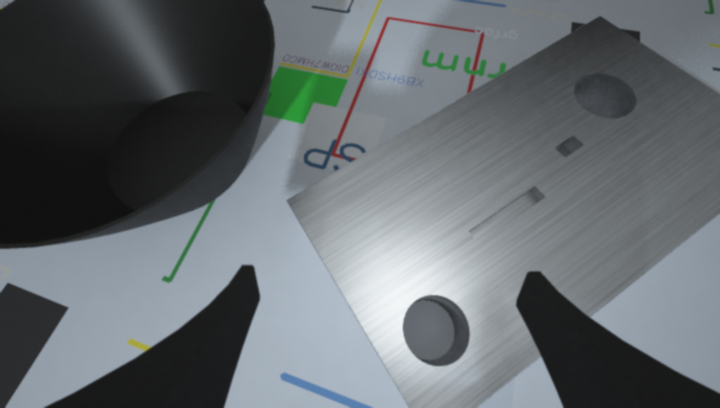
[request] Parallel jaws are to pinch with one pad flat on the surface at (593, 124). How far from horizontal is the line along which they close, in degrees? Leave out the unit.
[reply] 90
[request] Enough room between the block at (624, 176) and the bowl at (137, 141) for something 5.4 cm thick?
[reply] no
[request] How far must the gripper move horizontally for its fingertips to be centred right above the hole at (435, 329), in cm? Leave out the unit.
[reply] 2.3
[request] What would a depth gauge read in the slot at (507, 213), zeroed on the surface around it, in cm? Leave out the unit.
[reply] 0.5
